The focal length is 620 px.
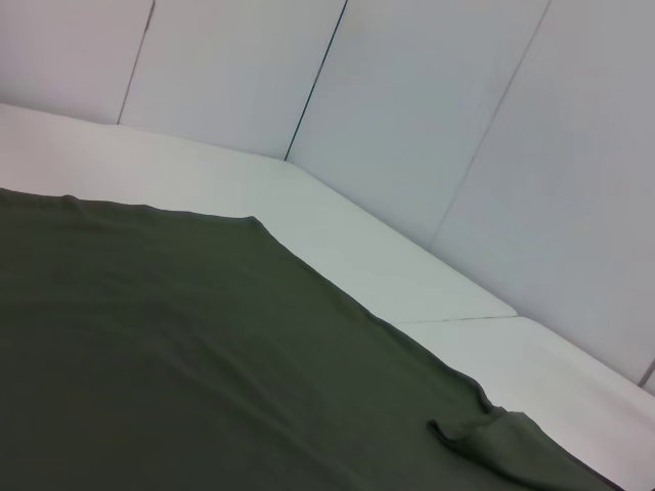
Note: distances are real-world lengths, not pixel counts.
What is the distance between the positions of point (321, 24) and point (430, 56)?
21.7cm

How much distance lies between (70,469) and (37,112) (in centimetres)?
67.3

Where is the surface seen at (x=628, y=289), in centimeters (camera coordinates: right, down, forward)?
(41.1, 5.4, 84.0)

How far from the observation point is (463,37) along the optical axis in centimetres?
100.6

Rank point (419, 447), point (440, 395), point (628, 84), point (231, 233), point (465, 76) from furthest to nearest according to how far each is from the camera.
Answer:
point (465, 76)
point (628, 84)
point (231, 233)
point (440, 395)
point (419, 447)

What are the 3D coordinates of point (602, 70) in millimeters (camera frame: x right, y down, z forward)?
(390, -249, 873)

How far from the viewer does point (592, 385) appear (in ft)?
2.485

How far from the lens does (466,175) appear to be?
1.002 meters

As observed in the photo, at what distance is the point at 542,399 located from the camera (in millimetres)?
655

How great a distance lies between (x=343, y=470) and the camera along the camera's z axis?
405 mm

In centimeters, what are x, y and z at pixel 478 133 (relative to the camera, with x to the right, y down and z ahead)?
(24.9, -18.3, 98.8)

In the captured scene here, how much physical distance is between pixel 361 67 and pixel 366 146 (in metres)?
0.144

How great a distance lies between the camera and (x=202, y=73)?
1012mm

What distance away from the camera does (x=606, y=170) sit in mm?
864

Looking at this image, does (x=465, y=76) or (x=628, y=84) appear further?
(x=465, y=76)

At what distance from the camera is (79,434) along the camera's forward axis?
13.46 inches

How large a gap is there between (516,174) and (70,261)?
2.208 ft

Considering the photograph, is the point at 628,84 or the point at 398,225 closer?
the point at 628,84

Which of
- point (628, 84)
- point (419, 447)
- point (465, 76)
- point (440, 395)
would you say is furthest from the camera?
point (465, 76)

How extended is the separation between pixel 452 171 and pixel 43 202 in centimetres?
64.1

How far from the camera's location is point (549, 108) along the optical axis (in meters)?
0.919

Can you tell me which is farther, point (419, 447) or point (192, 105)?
point (192, 105)

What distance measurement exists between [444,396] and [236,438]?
0.235m
